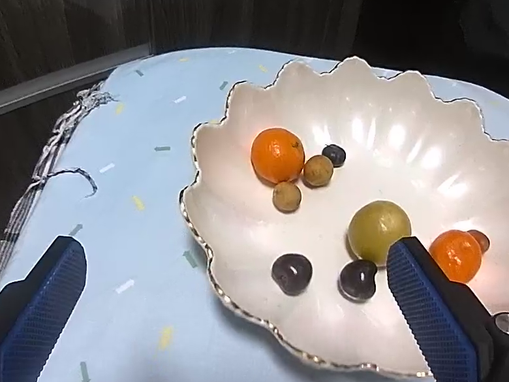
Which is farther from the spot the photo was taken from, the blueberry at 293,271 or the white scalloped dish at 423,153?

I think the white scalloped dish.

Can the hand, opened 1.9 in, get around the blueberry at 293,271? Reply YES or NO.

YES

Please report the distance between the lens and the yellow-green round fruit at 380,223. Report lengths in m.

0.26 m from the camera.

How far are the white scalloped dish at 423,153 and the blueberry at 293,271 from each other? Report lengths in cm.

About 18 cm.

